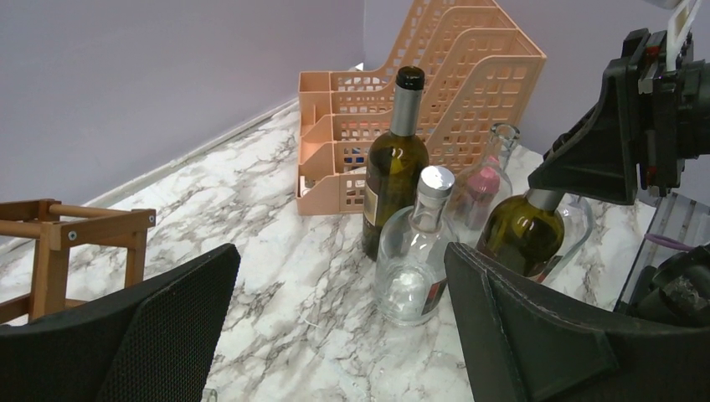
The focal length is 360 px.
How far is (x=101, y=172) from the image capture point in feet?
1.99

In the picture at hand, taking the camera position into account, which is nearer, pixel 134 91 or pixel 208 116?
pixel 134 91

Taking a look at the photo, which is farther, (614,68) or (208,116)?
(208,116)

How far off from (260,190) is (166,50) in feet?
0.89

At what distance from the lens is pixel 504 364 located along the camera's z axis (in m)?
0.09

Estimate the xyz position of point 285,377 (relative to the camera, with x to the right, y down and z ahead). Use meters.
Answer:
(-0.088, 0.207, 0.436)

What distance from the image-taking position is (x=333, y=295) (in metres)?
0.51

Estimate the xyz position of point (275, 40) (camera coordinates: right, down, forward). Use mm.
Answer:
(-171, -339, 742)

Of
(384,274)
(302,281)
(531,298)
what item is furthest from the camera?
(302,281)

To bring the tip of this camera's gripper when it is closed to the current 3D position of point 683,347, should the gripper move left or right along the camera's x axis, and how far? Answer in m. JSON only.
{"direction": "right", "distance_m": 0.048}

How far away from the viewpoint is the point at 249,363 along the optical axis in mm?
445

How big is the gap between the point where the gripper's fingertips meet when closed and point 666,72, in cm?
21.9

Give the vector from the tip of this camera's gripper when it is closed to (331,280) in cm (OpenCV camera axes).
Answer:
(-3.1, 9.1, 37.8)

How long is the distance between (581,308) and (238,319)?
47.1 centimetres

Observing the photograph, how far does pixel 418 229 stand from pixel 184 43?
0.51 m

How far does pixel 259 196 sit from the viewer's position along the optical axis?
2.090 feet

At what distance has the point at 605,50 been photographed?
615mm

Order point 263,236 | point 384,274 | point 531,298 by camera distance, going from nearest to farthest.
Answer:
point 531,298, point 384,274, point 263,236

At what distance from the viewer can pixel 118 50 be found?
1.754 feet

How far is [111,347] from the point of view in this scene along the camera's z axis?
0.07 m

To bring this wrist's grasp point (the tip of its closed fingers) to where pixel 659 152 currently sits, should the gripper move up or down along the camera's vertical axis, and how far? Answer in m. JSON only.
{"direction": "up", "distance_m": 0.053}

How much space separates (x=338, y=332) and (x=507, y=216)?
260 millimetres

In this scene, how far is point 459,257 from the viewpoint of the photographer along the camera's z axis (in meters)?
0.13

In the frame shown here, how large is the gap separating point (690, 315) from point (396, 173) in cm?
37.5

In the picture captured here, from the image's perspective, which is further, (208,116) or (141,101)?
(208,116)

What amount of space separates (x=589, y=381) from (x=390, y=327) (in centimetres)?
44.2

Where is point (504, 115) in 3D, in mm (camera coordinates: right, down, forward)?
(201, -124, 497)
